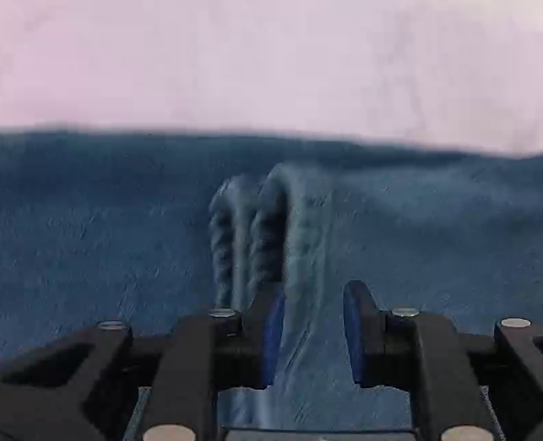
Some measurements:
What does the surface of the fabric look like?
Faintly flecked, with raised folds
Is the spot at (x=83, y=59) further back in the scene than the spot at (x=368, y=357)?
yes
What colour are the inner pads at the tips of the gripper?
The inner pads on the gripper tips are blue.
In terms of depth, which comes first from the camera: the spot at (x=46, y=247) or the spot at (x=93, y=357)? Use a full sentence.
Comparing the spot at (x=46, y=247) and the spot at (x=93, y=357), the smaller distance from the camera belongs to the spot at (x=93, y=357).
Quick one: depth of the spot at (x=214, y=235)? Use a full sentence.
The distance from the camera to the spot at (x=214, y=235) is 225 millimeters.
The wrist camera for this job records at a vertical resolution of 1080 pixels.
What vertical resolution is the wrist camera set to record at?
The wrist camera is set to record at 1080 pixels vertically.
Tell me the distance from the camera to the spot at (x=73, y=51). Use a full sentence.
The spot at (x=73, y=51) sits 235 millimeters from the camera.
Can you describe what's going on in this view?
A dark two-fingered gripper is held open over a piece of blue cloth that has a raised, folded ridge near the middle. Behind the cloth is a pale pinkish surface, and the picture is a little blurry.
